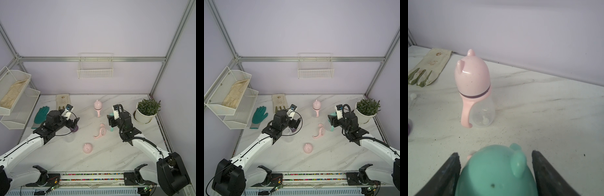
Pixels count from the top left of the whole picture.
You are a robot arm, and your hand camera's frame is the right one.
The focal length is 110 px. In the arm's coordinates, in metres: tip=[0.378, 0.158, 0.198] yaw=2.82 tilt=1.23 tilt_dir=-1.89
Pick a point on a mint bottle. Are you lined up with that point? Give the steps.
Mint bottle: pixel (496, 173)
Spot straight below the gripper: (495, 158)
Error right in the image ≈ 0.002 m
Error up in the image ≈ -0.014 m
Image right, in the arm's axes = (cos(yaw), sin(yaw)) = (cos(2.82), sin(2.82)) = (-0.949, 0.316)
Image up, in the arm's axes = (-sin(yaw), cos(yaw)) = (-0.316, -0.949)
Move = error right × image right + error up × image up = 0.002 × (-0.949, 0.316) + (-0.014) × (-0.316, -0.949) = (0.003, 0.014) m
Goal = tip + move = (0.378, 0.158) + (0.003, 0.014) = (0.381, 0.172) m
Length of the move = √(0.003² + 0.014²) = 0.014 m
Lined up (within 0.02 m)? 0.014 < 0.02, so yes
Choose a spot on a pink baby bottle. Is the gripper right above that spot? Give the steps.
Pink baby bottle: pixel (475, 91)
Spot straight below the gripper: (495, 158)
Error right in the image ≈ -0.037 m
Error up in the image ≈ 0.113 m
Image right, in the arm's axes = (cos(yaw), sin(yaw)) = (cos(2.82), sin(2.82)) = (-0.949, 0.316)
Image up, in the arm's axes = (-sin(yaw), cos(yaw)) = (-0.316, -0.949)
Move = error right × image right + error up × image up = -0.037 × (-0.949, 0.316) + 0.113 × (-0.316, -0.949) = (-0.001, -0.119) m
Goal = tip + move = (0.378, 0.158) + (-0.001, -0.119) = (0.377, 0.039) m
Length of the move = √((-0.001)² + (-0.119)²) = 0.119 m
Lined up (within 0.02 m)? 0.119 ≥ 0.02, so no
